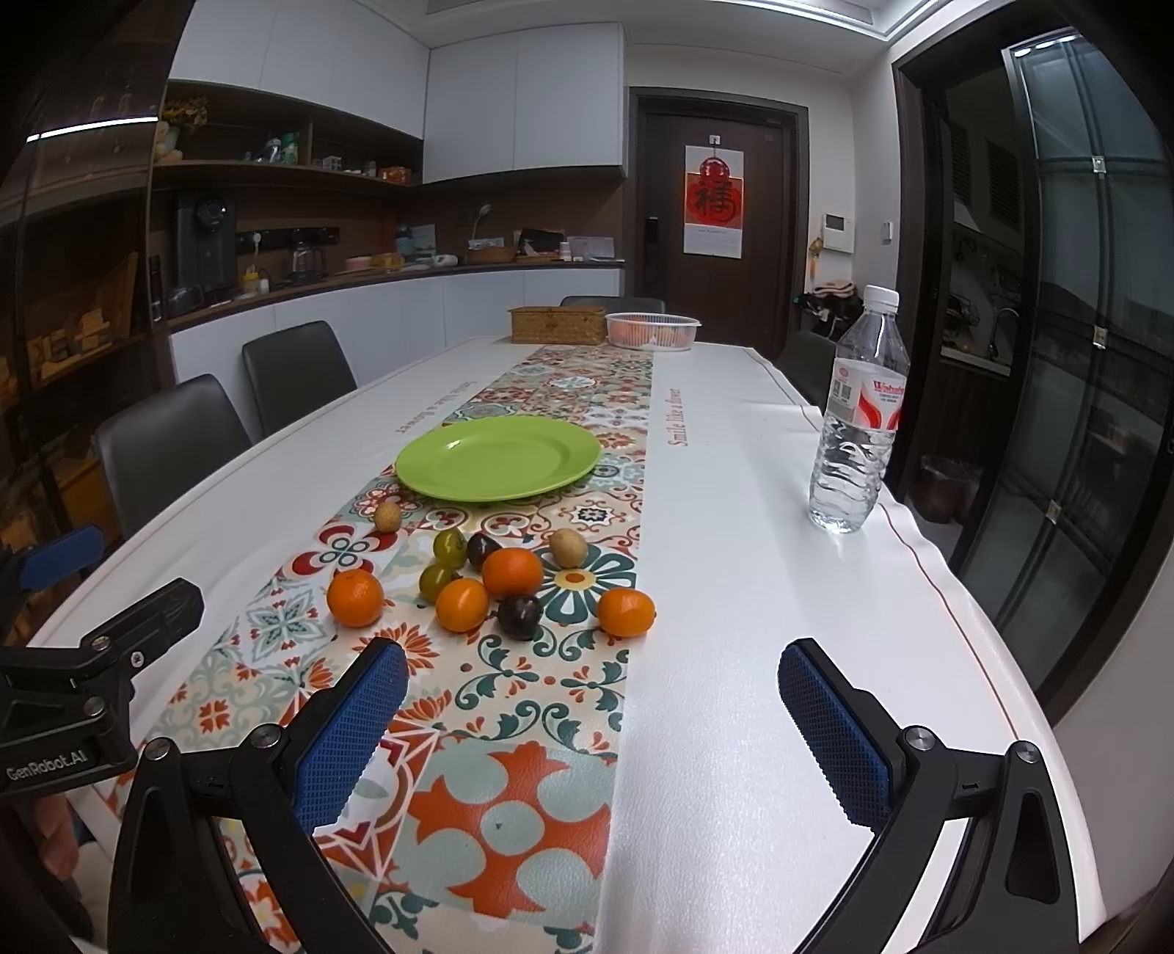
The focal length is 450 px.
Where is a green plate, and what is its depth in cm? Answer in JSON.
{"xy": [491, 459], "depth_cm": 48.7}
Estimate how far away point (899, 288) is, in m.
1.450
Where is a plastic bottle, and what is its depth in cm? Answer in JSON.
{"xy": [870, 369], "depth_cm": 30.2}
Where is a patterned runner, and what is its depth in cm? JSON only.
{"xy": [470, 836], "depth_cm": 15.5}
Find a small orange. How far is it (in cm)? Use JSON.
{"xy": [352, 594], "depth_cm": 25.3}
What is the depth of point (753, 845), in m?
0.150
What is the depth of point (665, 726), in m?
0.213
